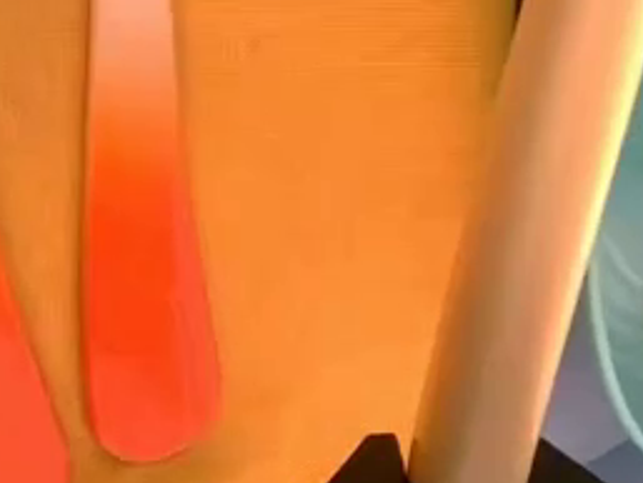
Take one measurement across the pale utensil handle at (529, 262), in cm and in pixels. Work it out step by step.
Actual size ≈ 1.2 cm
Opposite edges: (462, 246), (581, 275)
Size in pixels = √((581 − 462)² + (275 − 246)²) = 122 px
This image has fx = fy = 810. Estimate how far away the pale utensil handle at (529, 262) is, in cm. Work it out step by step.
Depth = focal length × actual size ÷ size in pixels = 810 × 1.2 ÷ 122 = 8.0 cm
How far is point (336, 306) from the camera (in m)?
0.141
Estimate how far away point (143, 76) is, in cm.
10.3
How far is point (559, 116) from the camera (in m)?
0.078
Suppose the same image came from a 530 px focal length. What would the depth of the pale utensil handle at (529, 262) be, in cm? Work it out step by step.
Depth = focal length × actual size ÷ size in pixels = 530 × 1.2 ÷ 122 = 5.2 cm
